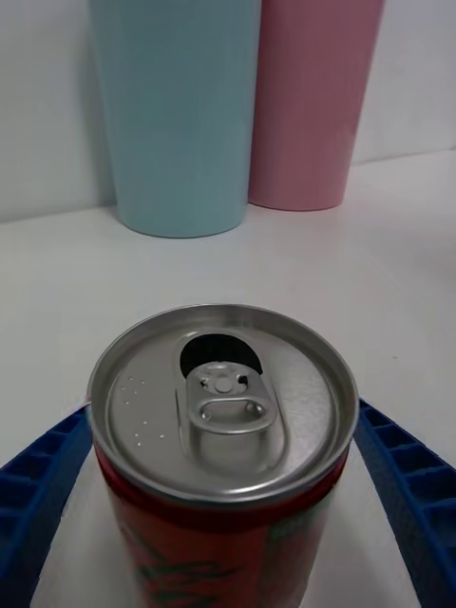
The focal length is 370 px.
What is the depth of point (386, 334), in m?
0.254
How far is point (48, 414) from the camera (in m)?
0.192
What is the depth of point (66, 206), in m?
0.454
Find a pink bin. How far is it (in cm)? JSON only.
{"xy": [310, 104], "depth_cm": 40.3}
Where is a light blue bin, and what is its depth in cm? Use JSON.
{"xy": [177, 114], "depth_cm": 32.8}
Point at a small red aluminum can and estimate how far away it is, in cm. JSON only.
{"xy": [222, 427], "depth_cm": 6.8}
